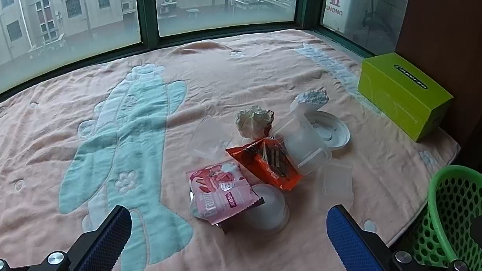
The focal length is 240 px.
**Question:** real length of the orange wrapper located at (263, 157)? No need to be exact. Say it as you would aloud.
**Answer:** Eight centimetres

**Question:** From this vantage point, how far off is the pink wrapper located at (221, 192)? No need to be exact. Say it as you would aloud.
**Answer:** Twenty-seven centimetres

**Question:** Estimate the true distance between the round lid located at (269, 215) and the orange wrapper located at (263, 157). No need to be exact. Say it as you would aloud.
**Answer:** Seven centimetres

